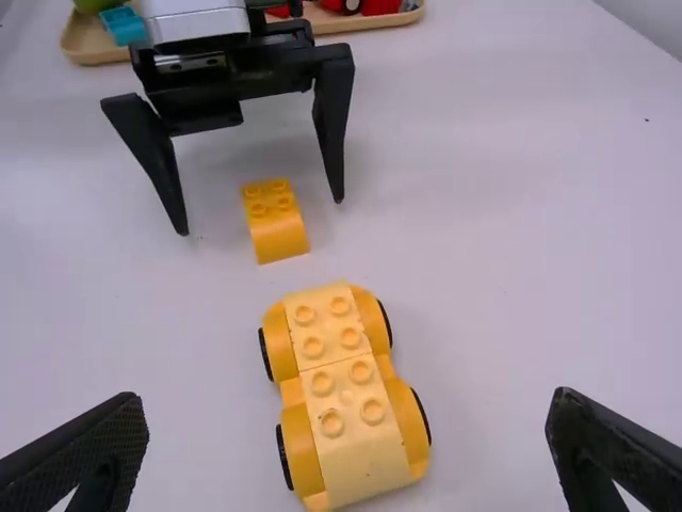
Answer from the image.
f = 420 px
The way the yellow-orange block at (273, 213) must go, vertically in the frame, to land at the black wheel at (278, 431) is down.
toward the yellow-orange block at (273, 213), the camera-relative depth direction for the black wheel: farther
